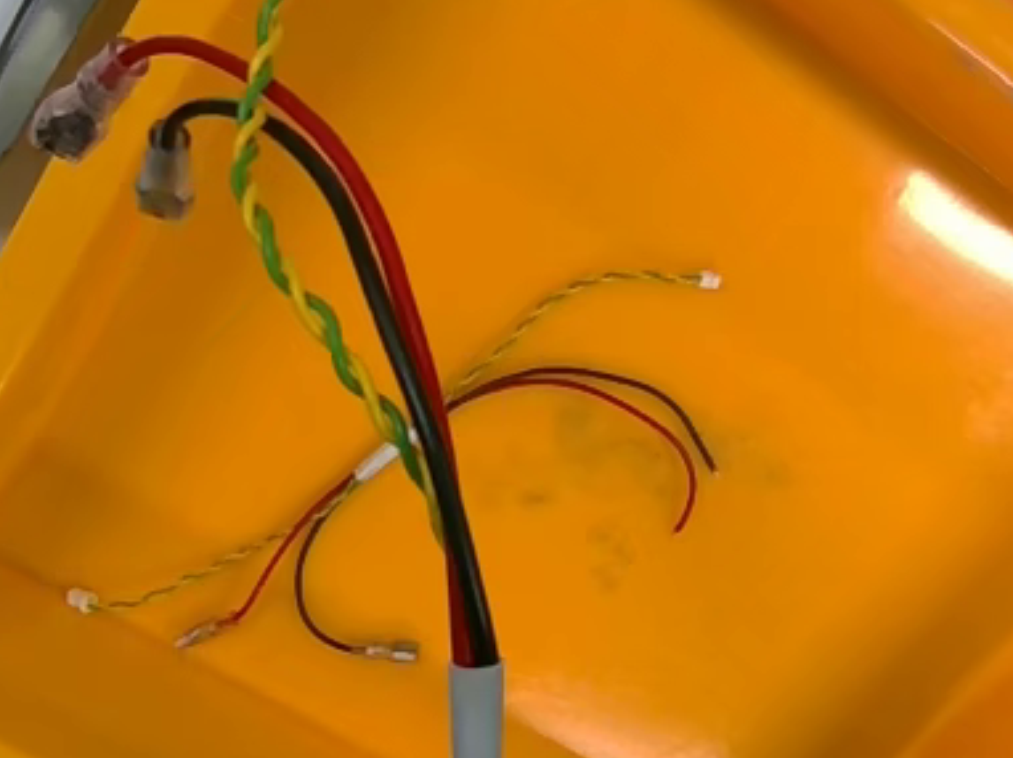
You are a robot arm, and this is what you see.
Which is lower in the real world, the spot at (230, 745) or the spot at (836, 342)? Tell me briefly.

Of the spot at (230, 745) and the spot at (836, 342), the spot at (836, 342) is lower.

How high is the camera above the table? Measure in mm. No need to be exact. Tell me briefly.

The camera is 296 millimeters above the table.

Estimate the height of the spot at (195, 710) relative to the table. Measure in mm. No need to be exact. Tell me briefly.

The spot at (195, 710) is 19 millimeters above the table.

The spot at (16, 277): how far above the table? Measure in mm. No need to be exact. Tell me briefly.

Measured up from the table, the spot at (16, 277) is at 65 millimeters.

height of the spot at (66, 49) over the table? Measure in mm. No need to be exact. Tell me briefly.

Measured up from the table, the spot at (66, 49) is at 18 millimeters.

